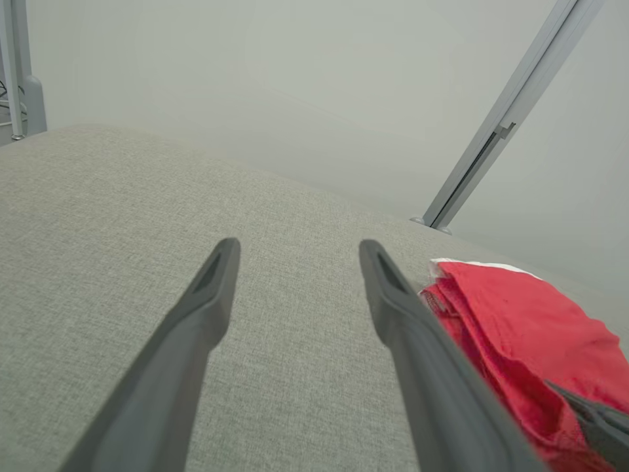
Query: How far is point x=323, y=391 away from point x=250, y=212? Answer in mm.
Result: 191 mm
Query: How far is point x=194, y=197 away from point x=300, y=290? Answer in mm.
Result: 151 mm
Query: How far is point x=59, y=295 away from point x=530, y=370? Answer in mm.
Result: 299 mm
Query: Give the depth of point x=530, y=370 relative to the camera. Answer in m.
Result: 0.198 m
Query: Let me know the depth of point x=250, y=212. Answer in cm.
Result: 33.3 cm
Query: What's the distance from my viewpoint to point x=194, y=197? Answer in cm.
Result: 32.6 cm
